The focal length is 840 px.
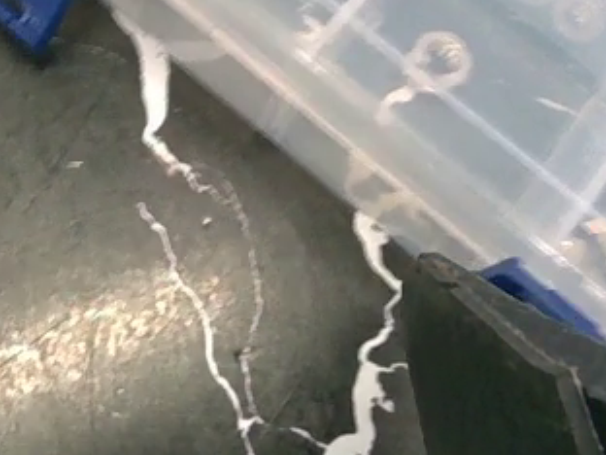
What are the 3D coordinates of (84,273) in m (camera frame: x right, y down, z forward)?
(-0.044, 0.009, 0.165)

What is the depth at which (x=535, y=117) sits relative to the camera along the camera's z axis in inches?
7.28

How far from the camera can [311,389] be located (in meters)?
0.170

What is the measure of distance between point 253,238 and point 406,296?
38 mm

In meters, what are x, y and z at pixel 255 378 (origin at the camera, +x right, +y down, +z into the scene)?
(-0.010, 0.029, 0.168)

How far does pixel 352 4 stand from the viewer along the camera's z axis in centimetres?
14.7

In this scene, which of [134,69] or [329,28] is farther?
[134,69]

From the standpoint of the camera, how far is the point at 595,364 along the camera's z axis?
3.78 inches

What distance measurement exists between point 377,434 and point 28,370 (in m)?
0.069

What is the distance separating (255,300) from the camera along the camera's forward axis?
0.172 meters

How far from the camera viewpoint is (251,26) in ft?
0.461

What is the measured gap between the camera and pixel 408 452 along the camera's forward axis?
17.2 centimetres

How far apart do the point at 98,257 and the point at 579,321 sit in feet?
0.291

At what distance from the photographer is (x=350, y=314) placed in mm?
176

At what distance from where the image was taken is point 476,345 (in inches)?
4.50

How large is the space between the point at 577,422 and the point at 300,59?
76 mm

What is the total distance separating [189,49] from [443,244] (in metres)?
0.063

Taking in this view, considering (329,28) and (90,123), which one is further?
(90,123)

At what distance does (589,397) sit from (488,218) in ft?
0.193

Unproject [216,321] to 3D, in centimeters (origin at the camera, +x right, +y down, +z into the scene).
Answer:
(-1.8, 1.9, 16.9)
